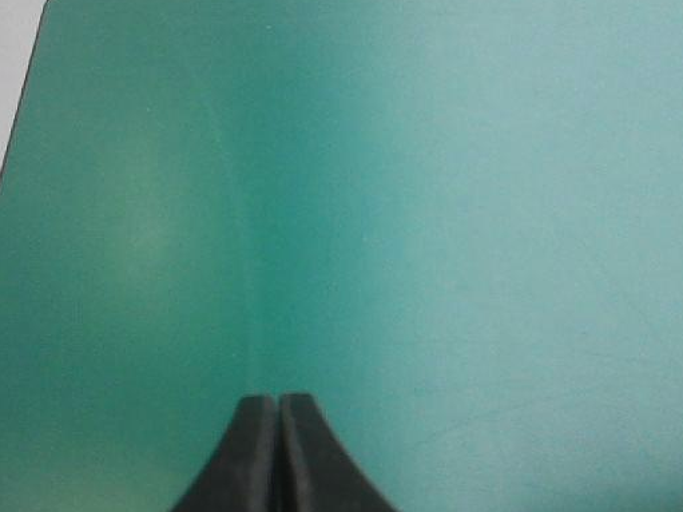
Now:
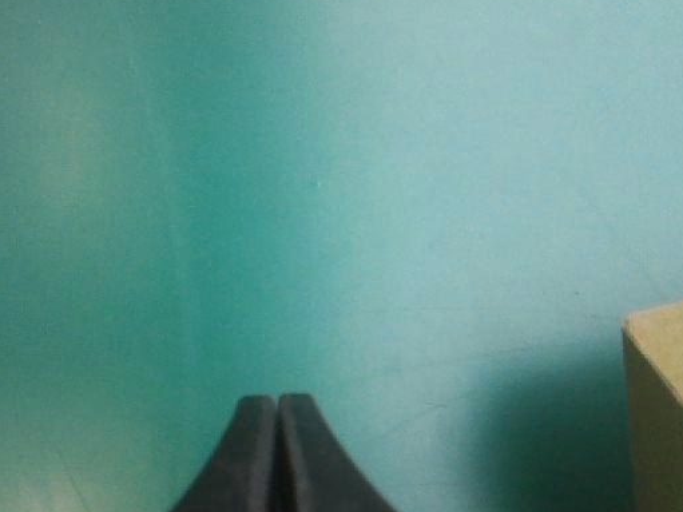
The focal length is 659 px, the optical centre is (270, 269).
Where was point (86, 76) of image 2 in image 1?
[180, 150]
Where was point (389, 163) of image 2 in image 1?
[424, 222]
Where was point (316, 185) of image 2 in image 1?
[362, 238]
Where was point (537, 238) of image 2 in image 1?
[550, 287]
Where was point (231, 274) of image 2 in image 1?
[289, 308]
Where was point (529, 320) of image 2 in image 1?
[542, 354]
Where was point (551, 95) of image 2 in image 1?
[562, 171]
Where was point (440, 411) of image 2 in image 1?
[463, 428]
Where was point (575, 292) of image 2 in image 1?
[582, 332]
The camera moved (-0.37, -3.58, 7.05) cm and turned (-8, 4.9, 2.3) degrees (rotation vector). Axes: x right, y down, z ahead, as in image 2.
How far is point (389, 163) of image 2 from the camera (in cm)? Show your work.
Same point in image 1: (424, 222)
Lens distortion: small
Corrected for the turn = (424, 222) rotated by (8, -4.9, -2.3) degrees = (364, 124)
Disparity in y = 124 - 163 = -39 px
Pixels from centre = 124 - 269 = -145 px
Depth = (focal length · move down - pixels from centre · move ahead) / disparity = (659 · (-3.58) - (-145) · 7.05) / (-39) = (-2359.22 - (-1022.25)) / (-39) = -1336.97 / (-39) = 34.3 cm
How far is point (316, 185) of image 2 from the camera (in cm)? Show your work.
Same point in image 1: (362, 238)
Lens distortion: small
Corrected for the turn = (362, 238) rotated by (8, -4.9, -2.3) degrees = (303, 143)
Disparity in y = 143 - 185 = -42 px
Pixels from centre = 143 - 269 = -126 px
Depth = (focal length · move down - pixels from centre · move ahead) / disparity = (659 · (-3.58) - (-126) · 7.05) / (-42) = (-2359.22 - (-888.3)) / (-42) = -1470.92 / (-42) = 35.0 cm
